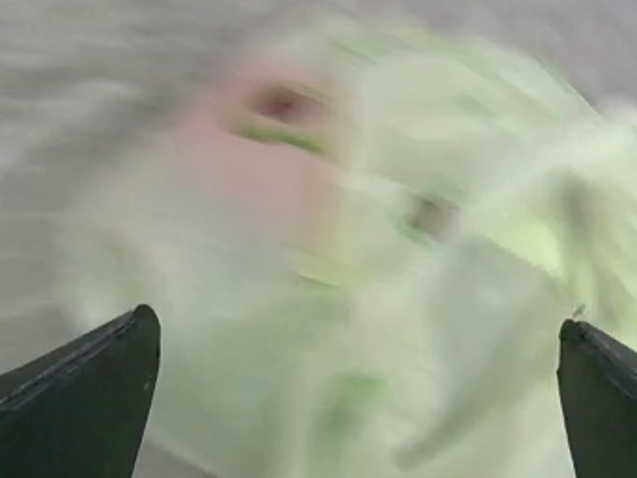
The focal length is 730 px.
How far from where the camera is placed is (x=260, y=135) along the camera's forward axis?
0.329 metres

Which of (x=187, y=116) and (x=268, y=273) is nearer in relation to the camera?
(x=268, y=273)

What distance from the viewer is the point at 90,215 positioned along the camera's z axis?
36.6cm

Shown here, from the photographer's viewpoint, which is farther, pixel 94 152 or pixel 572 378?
pixel 94 152

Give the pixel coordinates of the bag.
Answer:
(408, 297)

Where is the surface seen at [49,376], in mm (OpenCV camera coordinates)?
(-39, 20, 110)

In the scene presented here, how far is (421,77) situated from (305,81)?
55mm

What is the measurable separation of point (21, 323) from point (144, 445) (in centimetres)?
8.4

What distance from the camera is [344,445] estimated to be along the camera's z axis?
0.302 m

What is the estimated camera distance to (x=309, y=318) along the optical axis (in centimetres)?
31.0

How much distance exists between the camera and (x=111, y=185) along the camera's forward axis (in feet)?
1.216

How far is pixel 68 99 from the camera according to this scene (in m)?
0.365

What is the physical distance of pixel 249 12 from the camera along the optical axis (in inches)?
16.05

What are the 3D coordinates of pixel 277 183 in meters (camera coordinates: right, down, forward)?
(-0.017, -0.024, 0.321)

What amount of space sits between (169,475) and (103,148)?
0.166 m

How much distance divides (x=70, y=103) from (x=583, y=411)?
30.7 centimetres

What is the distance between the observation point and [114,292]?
0.368m

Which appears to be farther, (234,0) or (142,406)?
(234,0)
